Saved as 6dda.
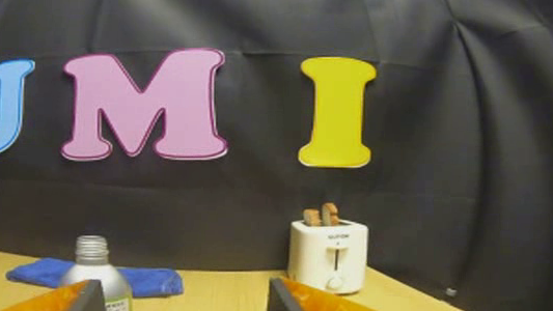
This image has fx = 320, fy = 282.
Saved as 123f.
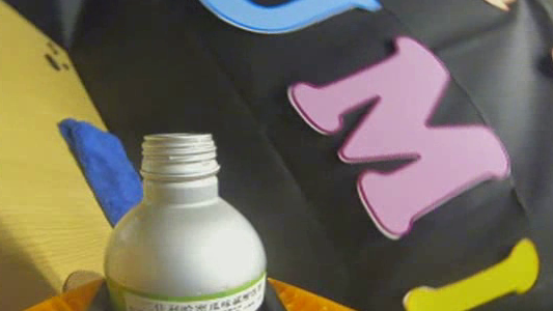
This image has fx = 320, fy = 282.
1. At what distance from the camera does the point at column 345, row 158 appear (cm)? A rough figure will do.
50 cm.
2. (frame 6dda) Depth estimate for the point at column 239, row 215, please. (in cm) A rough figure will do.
65 cm.
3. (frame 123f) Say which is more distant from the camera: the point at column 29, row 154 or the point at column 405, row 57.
The point at column 405, row 57.
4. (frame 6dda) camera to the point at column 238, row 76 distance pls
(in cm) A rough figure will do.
66 cm.
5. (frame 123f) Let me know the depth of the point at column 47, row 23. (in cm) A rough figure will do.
50 cm.
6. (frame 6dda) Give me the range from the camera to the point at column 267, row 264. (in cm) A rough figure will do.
66 cm.
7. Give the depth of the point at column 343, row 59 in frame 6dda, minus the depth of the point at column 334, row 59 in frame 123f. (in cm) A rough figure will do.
19 cm.
